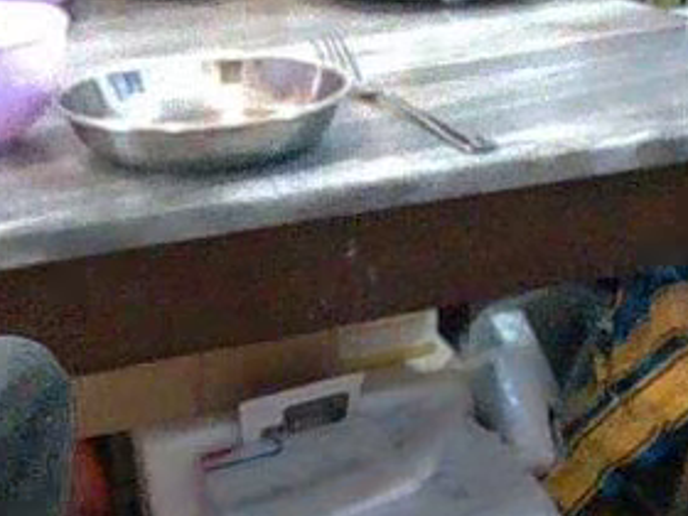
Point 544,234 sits 557 millimeters from the camera.
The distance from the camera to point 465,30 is 794 millimeters.
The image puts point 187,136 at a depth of 461 millimeters.
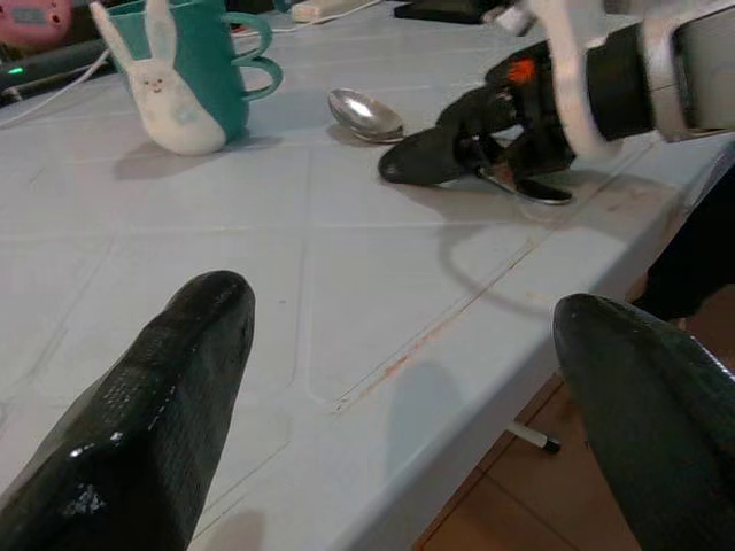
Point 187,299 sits 81 millimeters from the camera.
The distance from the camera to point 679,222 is 246 millimeters.
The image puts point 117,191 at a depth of 309 millimeters.
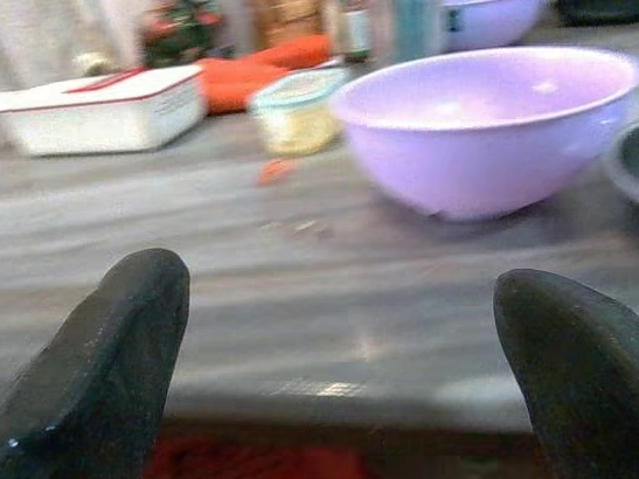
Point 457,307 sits 188 millimeters from the camera.
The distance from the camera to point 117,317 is 69 millimeters.
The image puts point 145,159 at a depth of 430 millimeters.
